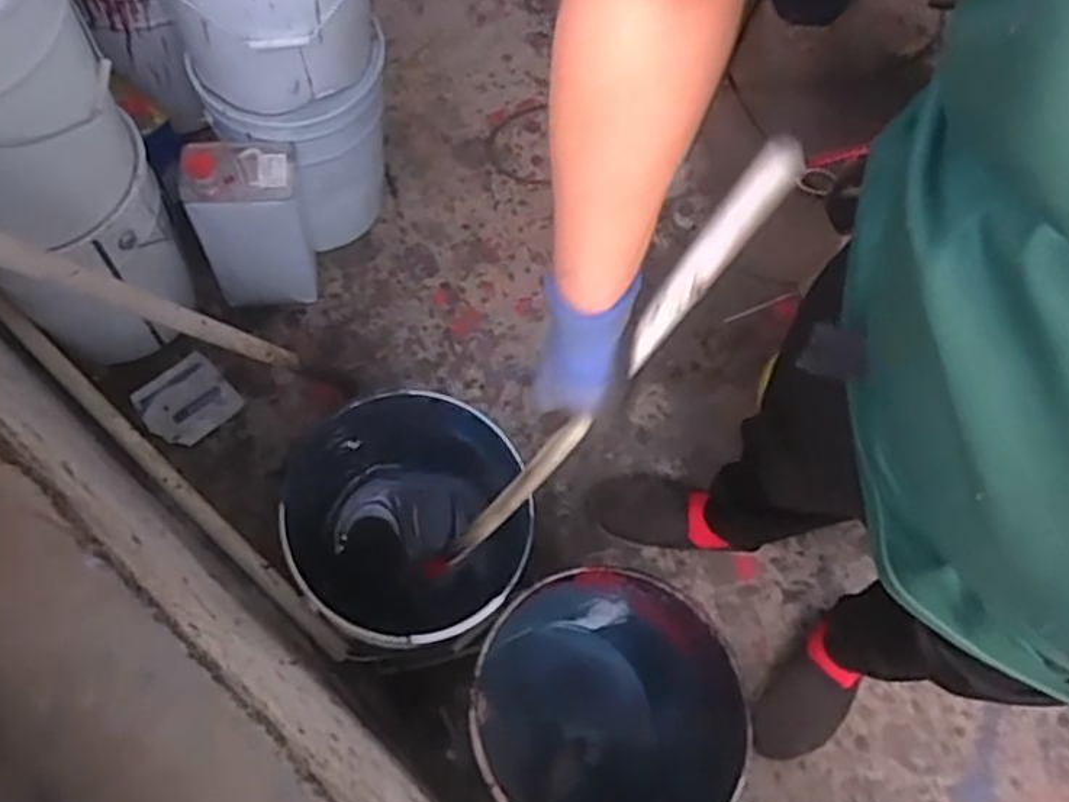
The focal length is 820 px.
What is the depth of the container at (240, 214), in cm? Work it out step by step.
Opposite edges: (226, 142), (263, 306)
Physical size ≈ 27.2 cm
Size in the image = √((263 − 226)² + (306 − 142)²) = 168 px
Distance = focal length × physical size / size in the image = 820 × 27.2 / 168 = 132.8 cm
